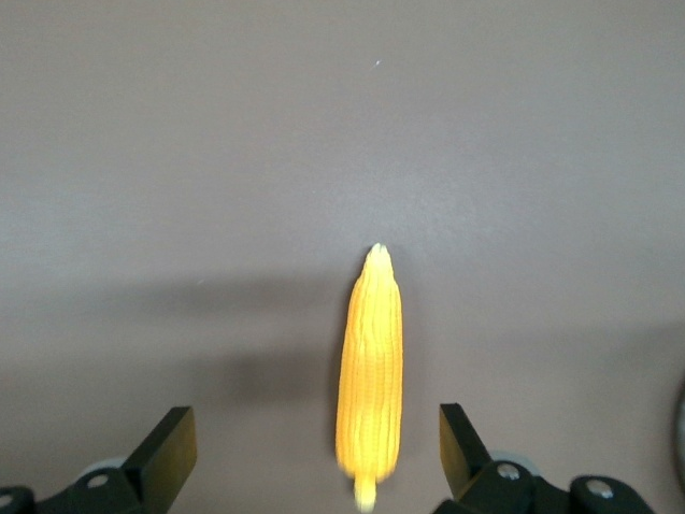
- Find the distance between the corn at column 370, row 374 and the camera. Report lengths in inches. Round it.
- Approx. 12 inches.
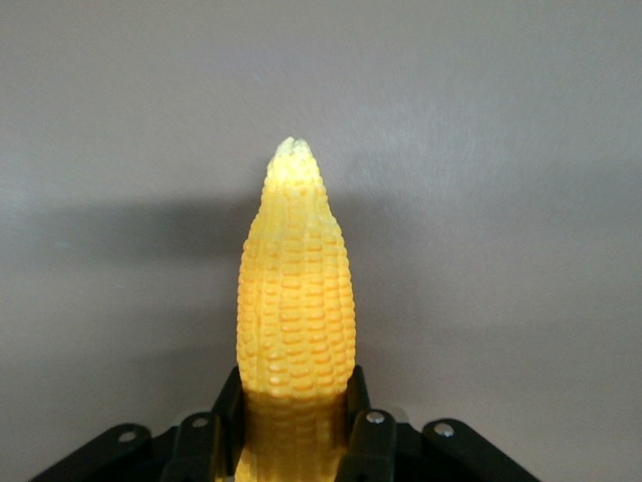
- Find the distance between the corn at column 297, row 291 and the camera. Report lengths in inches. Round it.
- Approx. 5 inches.
